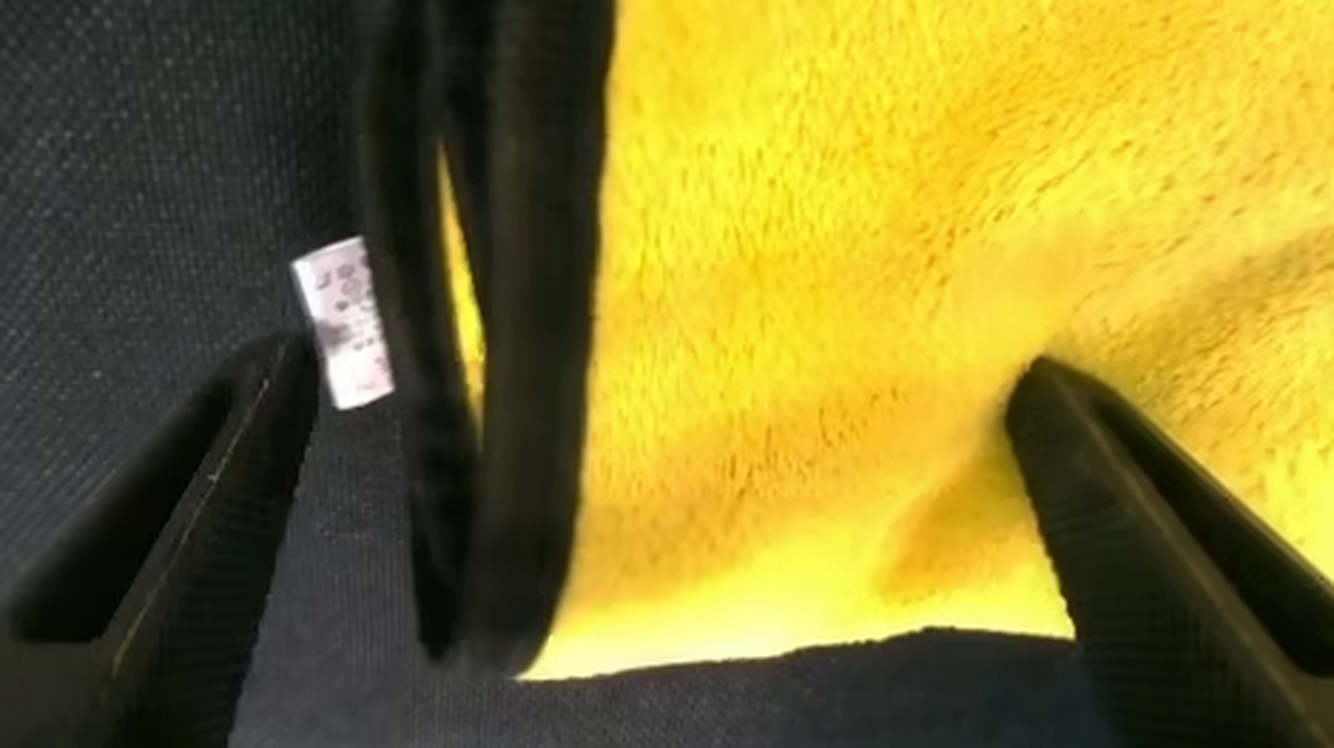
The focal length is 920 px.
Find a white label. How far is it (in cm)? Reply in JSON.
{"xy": [337, 268], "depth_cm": 12.3}
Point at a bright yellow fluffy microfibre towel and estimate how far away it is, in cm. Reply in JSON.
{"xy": [979, 160], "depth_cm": 11.0}
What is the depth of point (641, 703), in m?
0.166
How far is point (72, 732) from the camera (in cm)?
6.8
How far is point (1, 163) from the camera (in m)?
0.120
